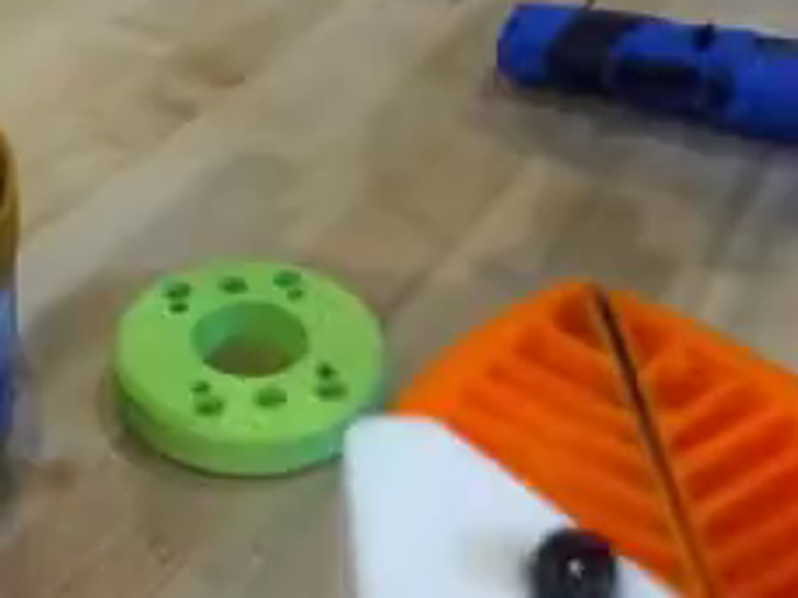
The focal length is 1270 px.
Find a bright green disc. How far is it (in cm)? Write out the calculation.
Location: (250, 347)
Edges: (117, 368), (383, 368)
Size in pixels = 383 - 117 = 266 px
Physical size: about 8.4 cm
Distance = focal length * physical size / size in pixels = 1270 * 8.4 / 266 = 40.1 cm
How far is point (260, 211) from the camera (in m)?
0.508
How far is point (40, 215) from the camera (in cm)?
49.8
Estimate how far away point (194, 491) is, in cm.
38.5
